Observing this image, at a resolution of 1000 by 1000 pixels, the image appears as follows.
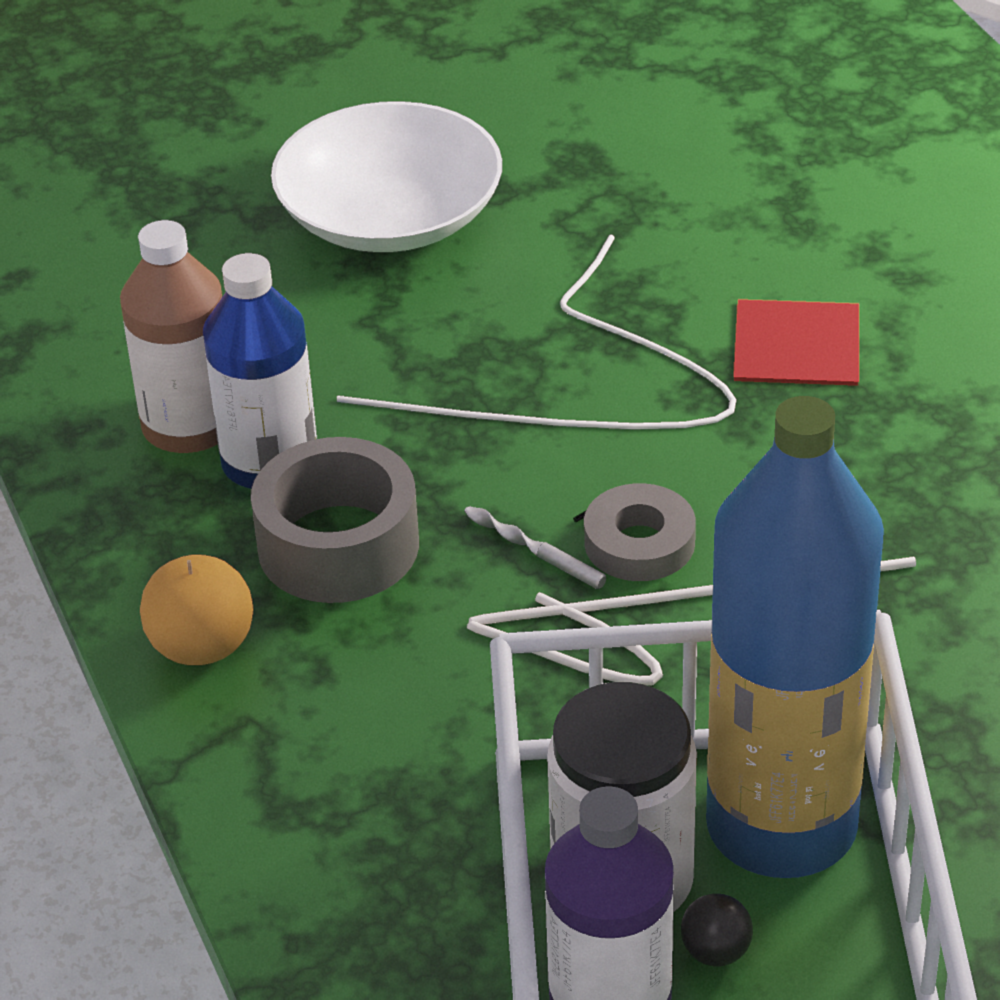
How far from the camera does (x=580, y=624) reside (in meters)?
1.68

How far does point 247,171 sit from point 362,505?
39.4 centimetres

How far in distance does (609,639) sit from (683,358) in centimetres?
38.4

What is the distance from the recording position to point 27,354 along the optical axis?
6.229ft

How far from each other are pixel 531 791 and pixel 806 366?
424mm

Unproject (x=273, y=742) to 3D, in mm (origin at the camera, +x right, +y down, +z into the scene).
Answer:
(-137, 146, 1620)

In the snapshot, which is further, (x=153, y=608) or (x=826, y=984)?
(x=153, y=608)

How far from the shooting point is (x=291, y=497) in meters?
1.75

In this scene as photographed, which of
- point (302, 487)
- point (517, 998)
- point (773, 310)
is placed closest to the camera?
point (517, 998)

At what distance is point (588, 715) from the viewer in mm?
1457

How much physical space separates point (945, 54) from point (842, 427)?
1.514 ft

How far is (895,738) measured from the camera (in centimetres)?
153.3

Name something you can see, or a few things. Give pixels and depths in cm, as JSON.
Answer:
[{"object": "tile", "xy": [797, 342], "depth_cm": 187.4}]

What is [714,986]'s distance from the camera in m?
1.48

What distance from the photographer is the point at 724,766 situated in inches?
58.86

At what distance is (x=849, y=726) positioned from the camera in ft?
4.79

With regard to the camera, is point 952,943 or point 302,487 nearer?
point 952,943

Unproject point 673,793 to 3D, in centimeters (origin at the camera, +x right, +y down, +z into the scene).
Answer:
(9.3, 15.7, 143.9)
